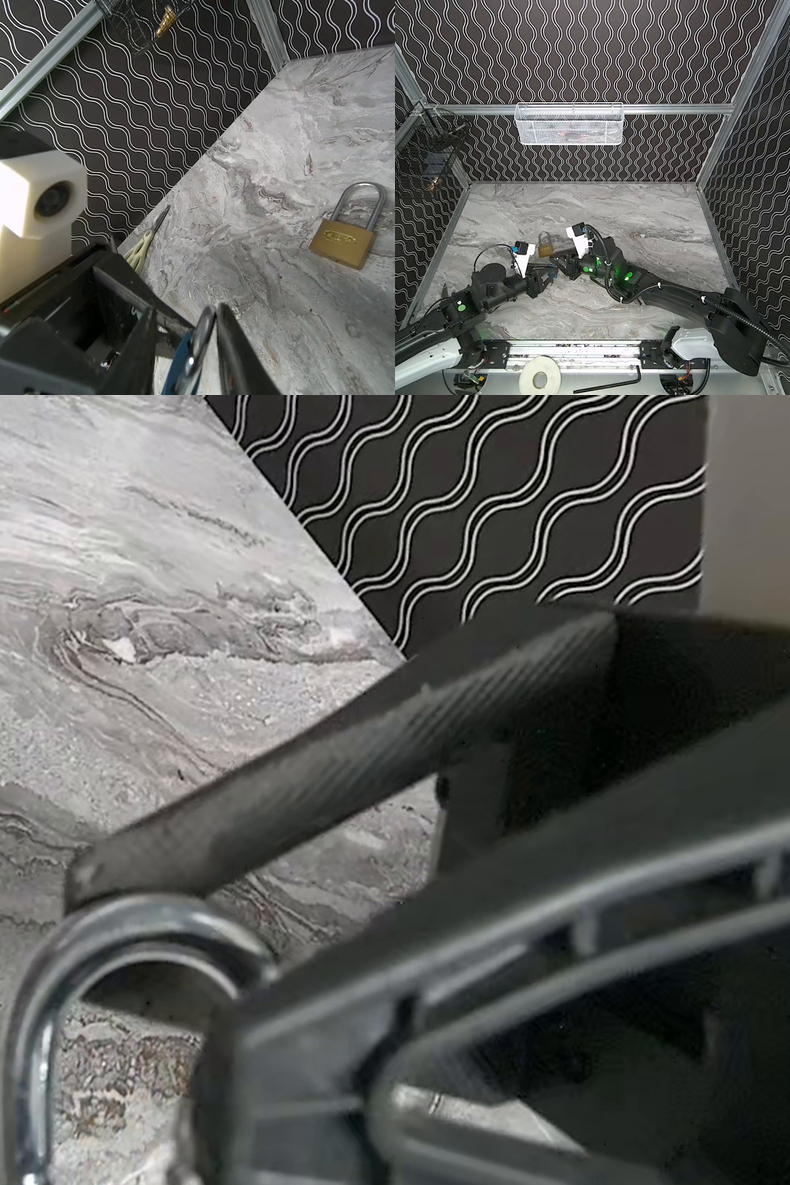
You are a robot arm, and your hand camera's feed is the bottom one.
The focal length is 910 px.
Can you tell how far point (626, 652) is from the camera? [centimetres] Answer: 13
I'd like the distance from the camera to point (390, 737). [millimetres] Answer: 113
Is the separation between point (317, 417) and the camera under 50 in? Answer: Yes.
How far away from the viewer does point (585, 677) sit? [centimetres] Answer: 13
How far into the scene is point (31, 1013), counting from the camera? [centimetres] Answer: 8
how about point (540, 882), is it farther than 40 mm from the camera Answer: Yes.
